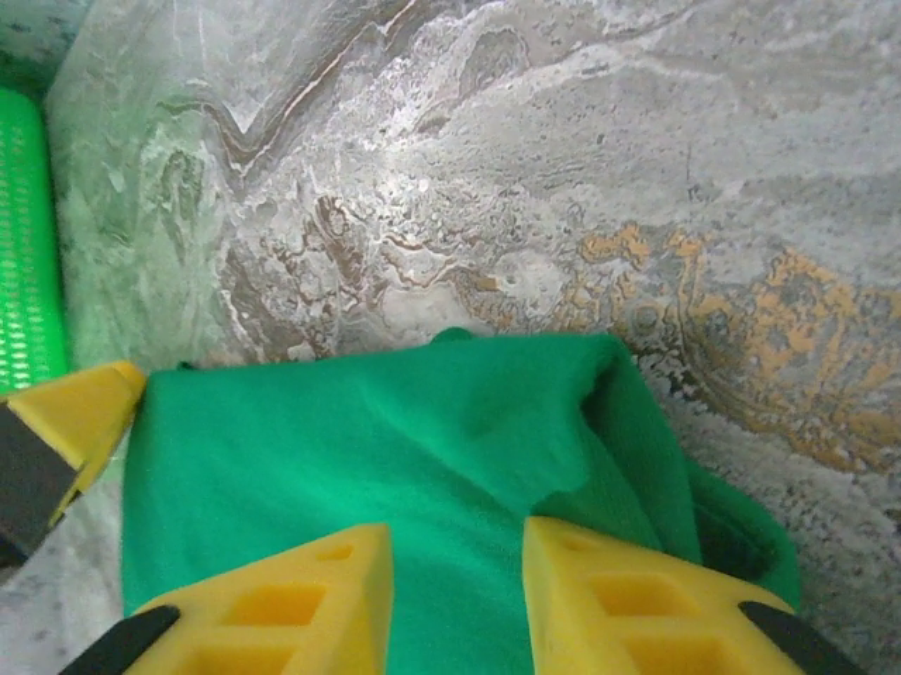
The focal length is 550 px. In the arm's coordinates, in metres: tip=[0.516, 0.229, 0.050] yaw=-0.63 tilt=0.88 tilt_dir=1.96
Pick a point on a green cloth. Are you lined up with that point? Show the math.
Green cloth: pixel (452, 439)
Going straight down, the gripper lands at: (515, 522)
Gap right in the image ≈ -0.011 m
Gap up in the image ≈ 0.015 m
Image right, in the arm's axes = (cos(yaw), sin(yaw)) = (cos(-0.63), sin(-0.63)) = (0.808, -0.589)
Image up, in the arm's axes = (-sin(yaw), cos(yaw)) = (0.589, 0.808)
Move = gap right × image right + gap up × image up = -0.011 × (0.808, -0.589) + 0.015 × (0.589, 0.808) = (0.000, 0.019) m
Goal = tip + move = (0.516, 0.229) + (0.000, 0.019) = (0.516, 0.248) m
Distance to move = √(0.000² + 0.019²) = 0.019 m
Lined up (within 0.02 m)? 0.019 < 0.02, so yes
